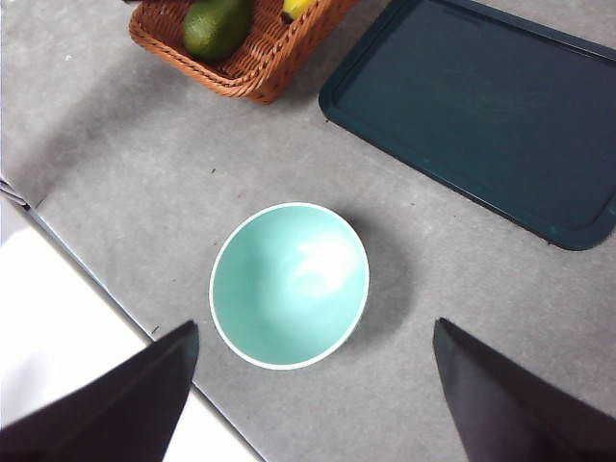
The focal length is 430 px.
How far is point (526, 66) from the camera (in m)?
0.370
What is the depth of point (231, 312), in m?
0.324
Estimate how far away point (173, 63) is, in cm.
40.9
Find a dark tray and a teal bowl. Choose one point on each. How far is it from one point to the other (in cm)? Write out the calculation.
Dark tray: at (481, 107), depth ≈ 36.9 cm
Teal bowl: at (290, 285), depth ≈ 36.2 cm
Offset across the image ≈ 22.1 cm
Depth offset = 36.9 - 36.2 = 0.7 cm
Total distance = √(offset across the image² + depth offset²) = √(22.1² + 0.7²) = 22.1 cm
